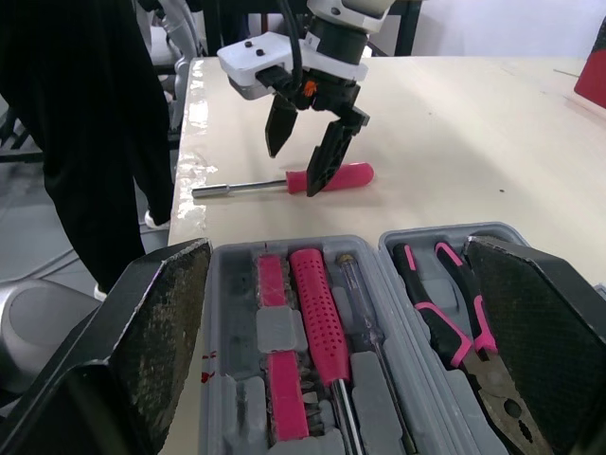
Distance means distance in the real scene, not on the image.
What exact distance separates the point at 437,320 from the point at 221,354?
13.3cm

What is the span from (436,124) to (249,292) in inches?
14.52

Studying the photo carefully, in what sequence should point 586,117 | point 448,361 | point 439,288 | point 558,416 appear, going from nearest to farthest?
point 558,416 → point 448,361 → point 439,288 → point 586,117

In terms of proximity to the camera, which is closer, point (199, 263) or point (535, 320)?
point (535, 320)

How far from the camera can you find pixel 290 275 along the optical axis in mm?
262

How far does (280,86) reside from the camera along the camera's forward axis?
250 mm

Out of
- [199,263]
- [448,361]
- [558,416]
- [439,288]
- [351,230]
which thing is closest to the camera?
[558,416]

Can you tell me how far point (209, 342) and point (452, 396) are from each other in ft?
0.449

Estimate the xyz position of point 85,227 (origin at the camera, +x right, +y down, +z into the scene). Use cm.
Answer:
(-51.5, -0.5, 86.4)

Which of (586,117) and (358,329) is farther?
(586,117)

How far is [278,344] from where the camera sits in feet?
0.699

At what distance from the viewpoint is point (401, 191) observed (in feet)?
1.228

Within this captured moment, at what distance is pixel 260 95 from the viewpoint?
270 millimetres

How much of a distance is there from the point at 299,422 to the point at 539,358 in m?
0.143

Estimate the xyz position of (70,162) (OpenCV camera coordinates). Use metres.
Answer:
(-0.507, -0.145, 0.794)

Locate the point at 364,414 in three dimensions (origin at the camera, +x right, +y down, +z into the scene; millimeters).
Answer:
(31, 94, 186)

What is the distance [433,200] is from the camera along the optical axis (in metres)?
0.365

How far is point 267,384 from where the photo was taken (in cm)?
20.4

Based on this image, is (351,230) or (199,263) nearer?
(199,263)

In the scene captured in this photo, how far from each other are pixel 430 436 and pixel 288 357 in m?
0.082

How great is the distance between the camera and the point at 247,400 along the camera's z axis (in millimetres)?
194

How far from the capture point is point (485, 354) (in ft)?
0.702

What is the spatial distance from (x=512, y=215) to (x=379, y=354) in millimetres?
224
